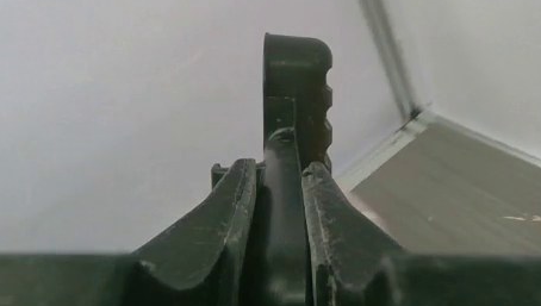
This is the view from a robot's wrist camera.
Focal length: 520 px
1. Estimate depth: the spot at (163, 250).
Approx. 8.3 cm.
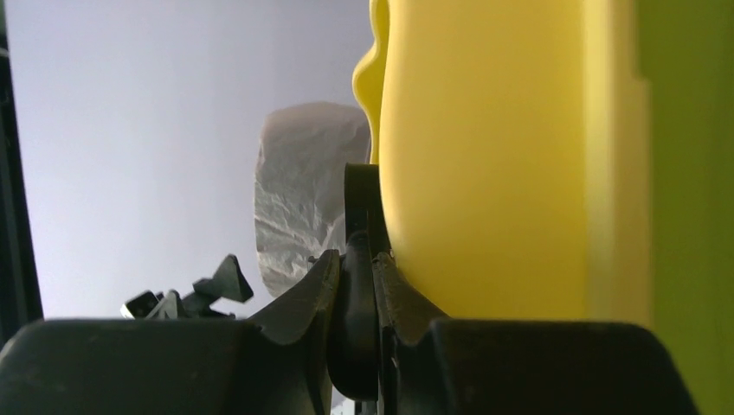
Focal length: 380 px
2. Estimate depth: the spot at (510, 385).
Approx. 3.1 cm.
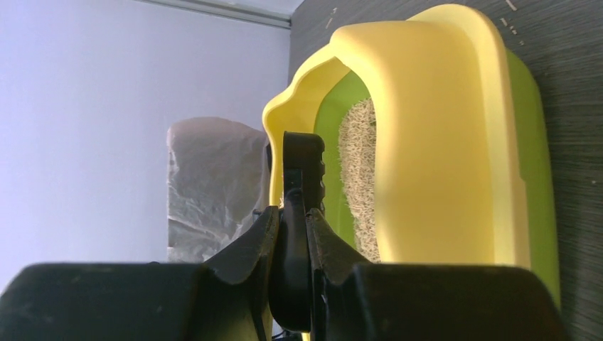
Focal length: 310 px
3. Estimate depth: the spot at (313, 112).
Approx. 40.1 cm.
